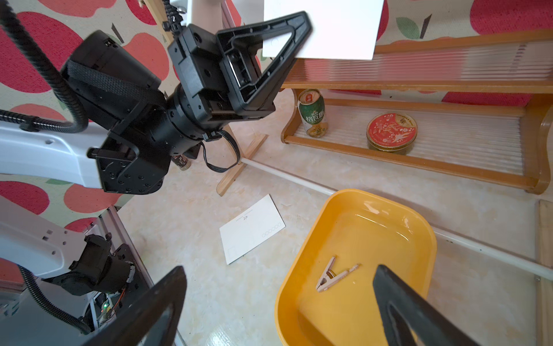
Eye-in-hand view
What lateral correction lines the TCP up with the yellow tray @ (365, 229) in inches? Positive means right.
=> 6.4
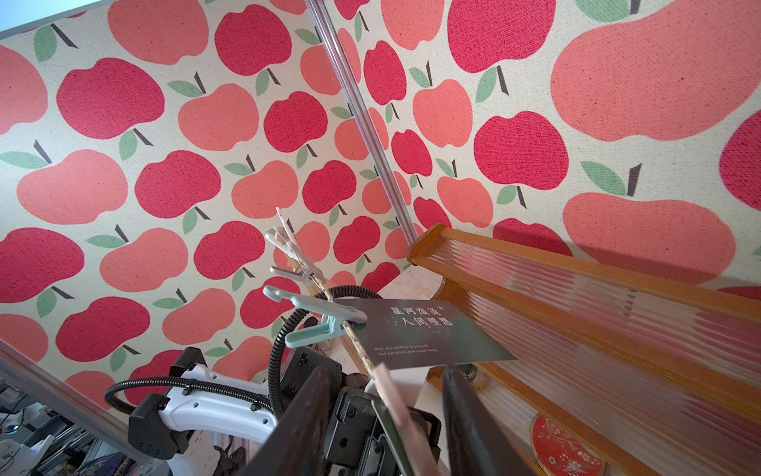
What lateral correction lines the TCP up with the teal clothespin in inches? Use signs: + is right.
=> -1.2
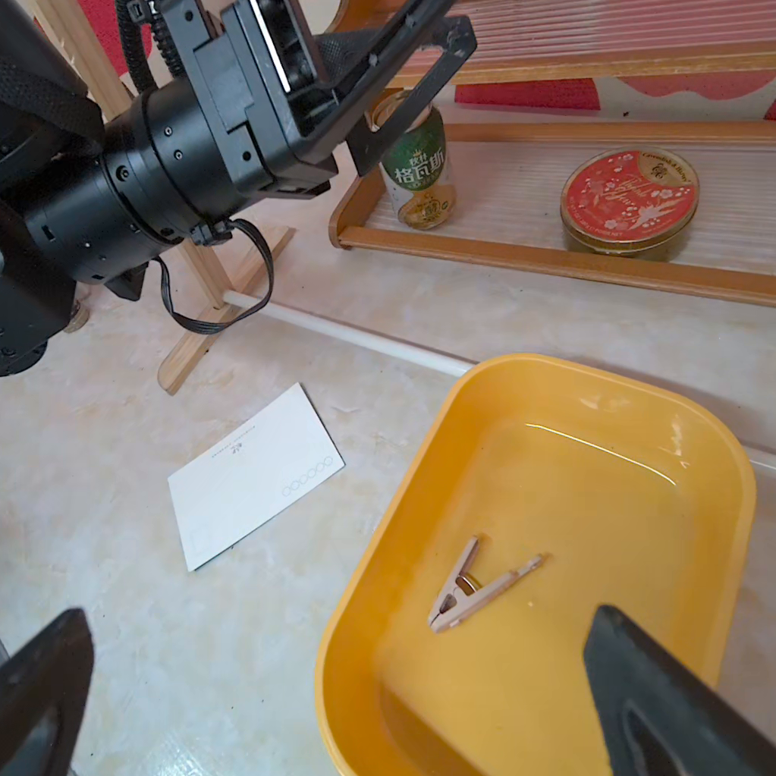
What lateral correction lines the TCP up with the green can in inches? Positive means right.
=> 2.7
